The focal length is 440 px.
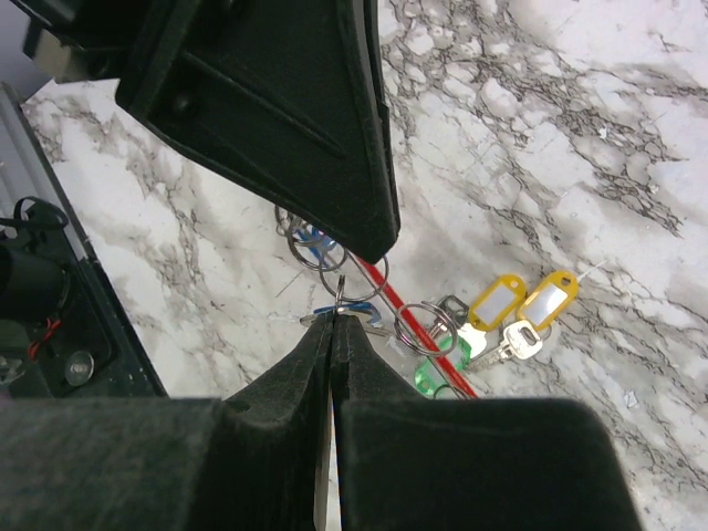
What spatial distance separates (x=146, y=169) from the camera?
1.401ft

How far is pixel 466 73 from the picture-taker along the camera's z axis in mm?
366

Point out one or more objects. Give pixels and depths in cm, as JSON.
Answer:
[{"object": "green key", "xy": [434, 375], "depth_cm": 30.7}, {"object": "blue key", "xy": [366, 310], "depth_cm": 33.5}]

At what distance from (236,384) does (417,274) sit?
0.17 meters

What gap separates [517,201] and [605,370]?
0.433 feet

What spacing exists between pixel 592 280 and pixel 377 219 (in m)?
0.23

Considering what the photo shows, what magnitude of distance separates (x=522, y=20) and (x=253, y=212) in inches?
11.12

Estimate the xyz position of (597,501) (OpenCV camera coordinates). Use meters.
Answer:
(0.017, 0.016, 0.030)

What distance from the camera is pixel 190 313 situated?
1.226 ft

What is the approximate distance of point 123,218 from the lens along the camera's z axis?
1.375 ft

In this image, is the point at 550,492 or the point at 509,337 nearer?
the point at 550,492

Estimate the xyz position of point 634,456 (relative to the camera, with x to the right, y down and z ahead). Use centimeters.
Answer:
(17.4, 11.8, 26.9)

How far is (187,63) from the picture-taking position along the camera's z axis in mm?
108

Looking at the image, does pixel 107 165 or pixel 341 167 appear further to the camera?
pixel 107 165

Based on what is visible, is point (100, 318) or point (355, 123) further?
point (100, 318)

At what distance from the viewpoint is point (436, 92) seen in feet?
1.21

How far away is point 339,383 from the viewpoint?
0.287ft

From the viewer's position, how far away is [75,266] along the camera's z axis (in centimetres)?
41.3
